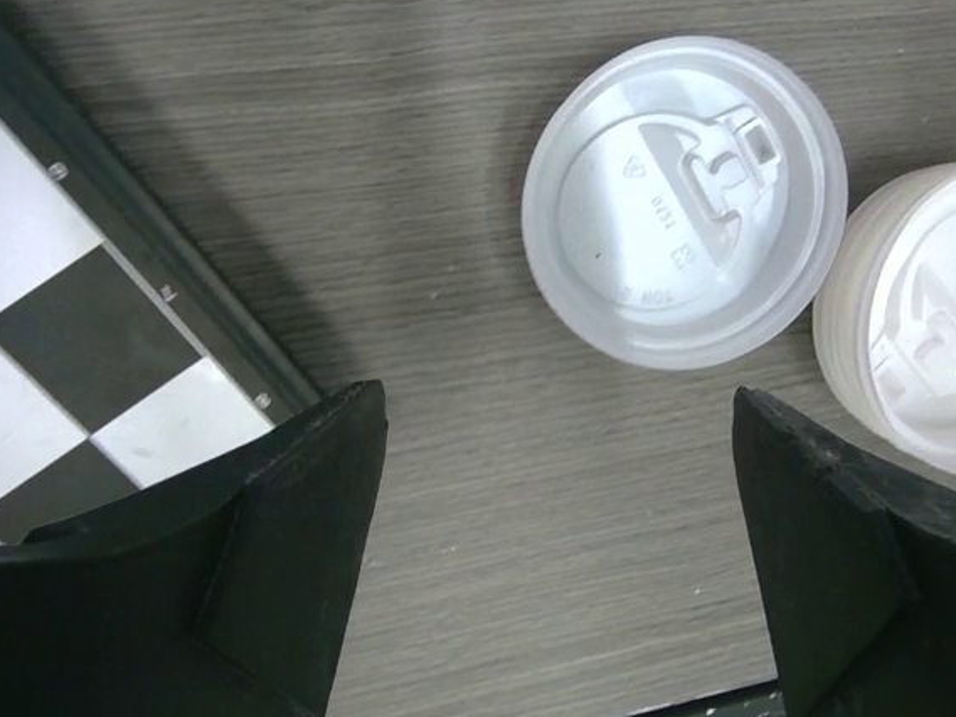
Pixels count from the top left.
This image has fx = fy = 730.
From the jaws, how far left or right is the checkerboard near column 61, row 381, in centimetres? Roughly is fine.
Close to 12 centimetres left.
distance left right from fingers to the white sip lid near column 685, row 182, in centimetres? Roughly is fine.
For the white sip lid near column 685, row 182: 4 centimetres right.
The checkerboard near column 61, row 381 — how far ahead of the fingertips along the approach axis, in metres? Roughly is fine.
About 0.02 metres, forward only.
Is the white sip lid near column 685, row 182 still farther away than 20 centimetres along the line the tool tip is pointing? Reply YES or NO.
NO
